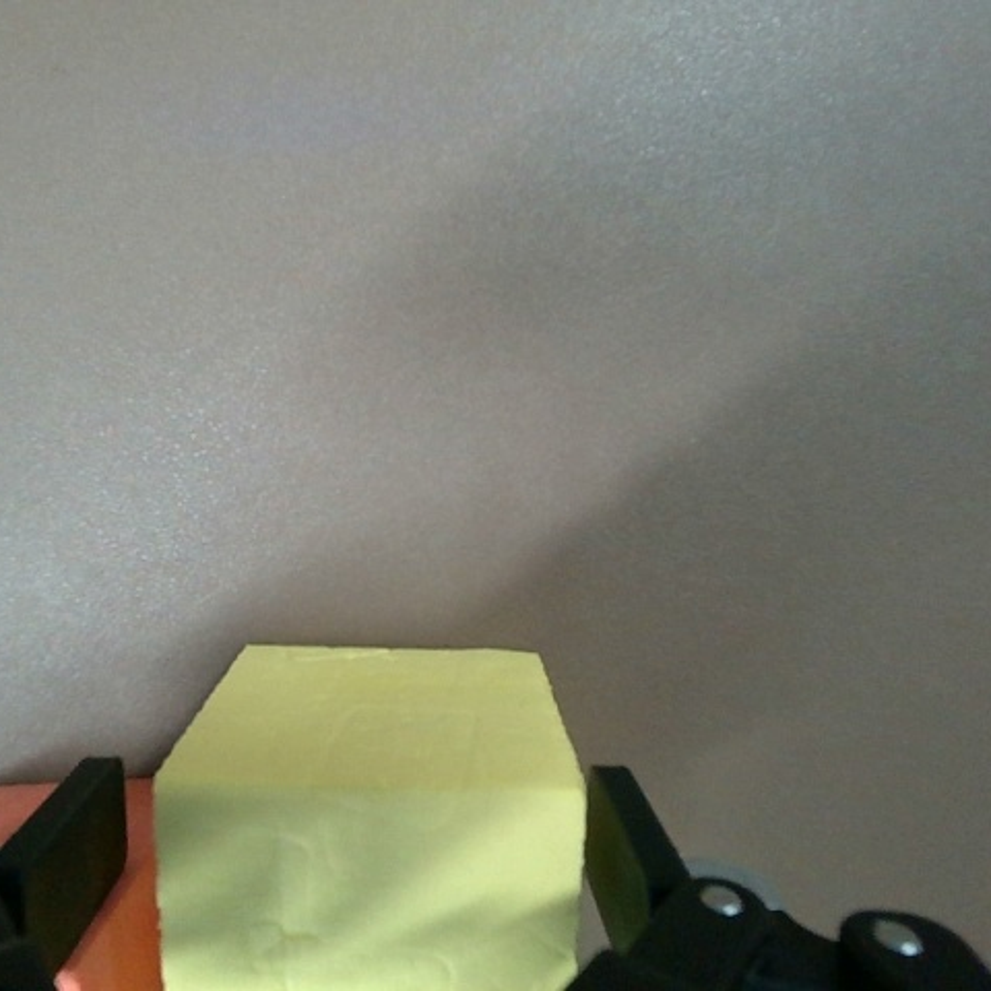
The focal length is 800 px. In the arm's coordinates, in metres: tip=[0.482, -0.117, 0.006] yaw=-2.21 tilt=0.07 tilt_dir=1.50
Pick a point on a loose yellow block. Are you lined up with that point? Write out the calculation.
Loose yellow block: pixel (368, 828)
Going straight down, the gripper lands at: (356, 806)
Gap right in the picture ≈ 0.008 m
Gap up in the picture ≈ 0.021 m (as if seen from straight overhead; perspective puts the point's pixel below the landing spot)
Picture right, in the arm's axes = (cos(yaw), sin(yaw)) = (cos(-2.21), sin(-2.21)) = (-0.597, -0.803)
Picture up, in the arm's axes = (-sin(yaw), cos(yaw)) = (0.803, -0.597)
Move = gap right * picture right + gap up * picture up = 0.008 * (-0.597, -0.803) + 0.021 * (0.803, -0.597) = (0.012, -0.019) m
New position = tip + move = (0.482, -0.117) + (0.012, -0.019) = (0.494, -0.136) m
Distance to move = sqrt(0.012^2 + (-0.019)^2) = 0.022 m
Lined up (within 0.02 m)? 0.022 >= 0.02, so no
